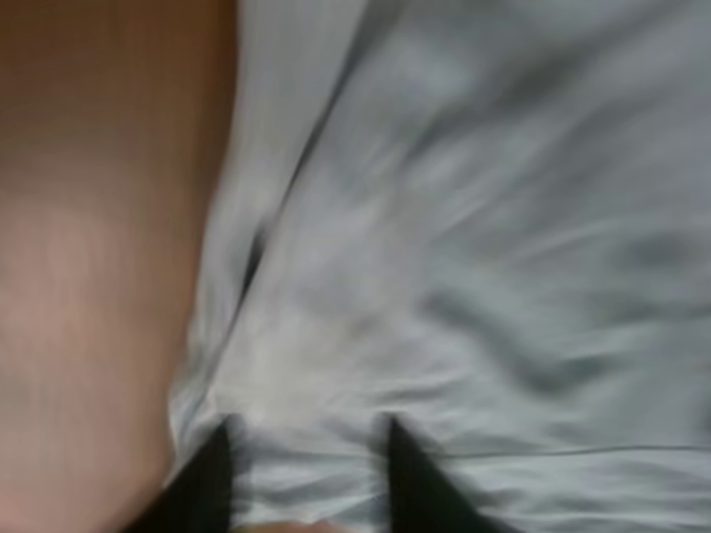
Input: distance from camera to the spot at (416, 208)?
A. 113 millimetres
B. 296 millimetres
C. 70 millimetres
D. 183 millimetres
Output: D
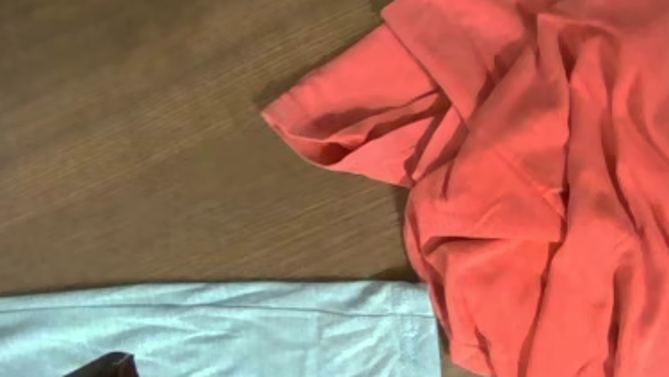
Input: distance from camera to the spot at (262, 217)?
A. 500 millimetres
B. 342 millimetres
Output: B
